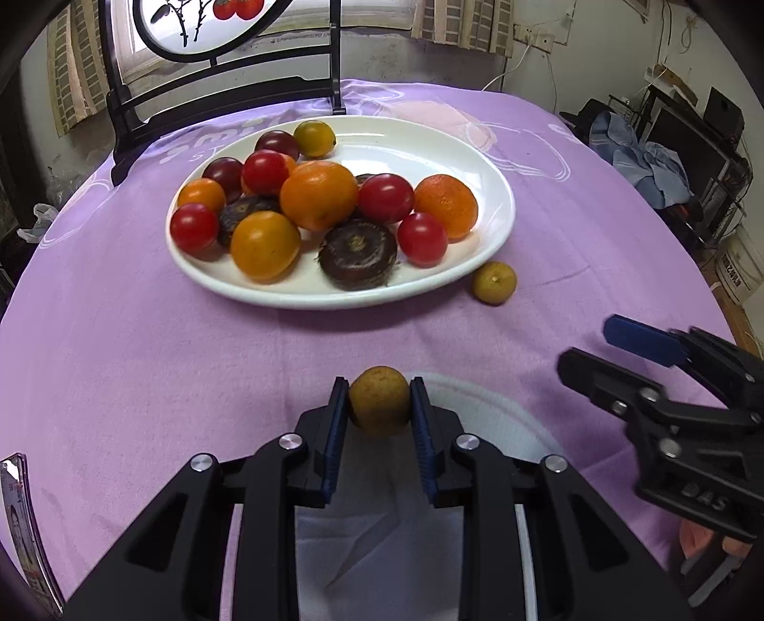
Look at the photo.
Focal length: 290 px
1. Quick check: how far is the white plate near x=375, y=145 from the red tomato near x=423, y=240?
approx. 16.8 cm
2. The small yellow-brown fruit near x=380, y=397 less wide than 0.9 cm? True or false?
false
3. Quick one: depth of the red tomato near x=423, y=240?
approx. 15.2 cm
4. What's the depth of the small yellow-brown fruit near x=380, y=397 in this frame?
approx. 10.5 cm
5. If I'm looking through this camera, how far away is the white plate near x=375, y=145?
approx. 25.7 cm
